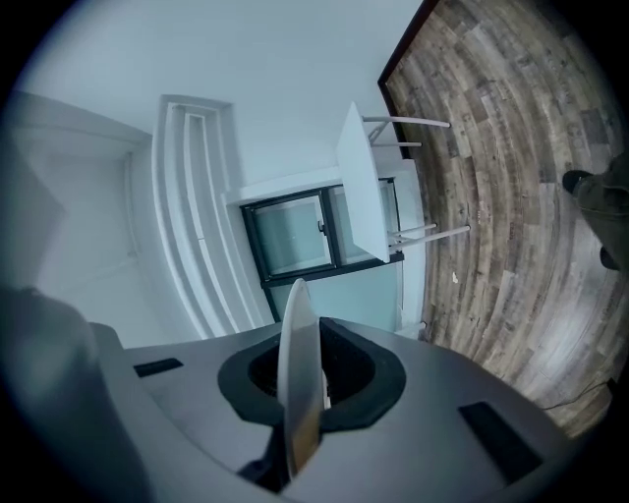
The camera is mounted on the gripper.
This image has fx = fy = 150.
**Question:** Could you estimate how far the table near (359, 188) is from the camera? Report lengths in metres.
**Answer:** 0.79 m.

**Question:** I'd like the distance from the camera to point (237, 292). Report lengths in metres.
**Answer:** 1.37 m.

**Question:** What is the Euclidean distance between the table near (359, 188) and point (342, 304)? Report lengths in metres.
**Answer:** 1.42 m.

**Question:** Quick one: depth of point (342, 304)? Report lengths in metres.
**Answer:** 1.77 m.

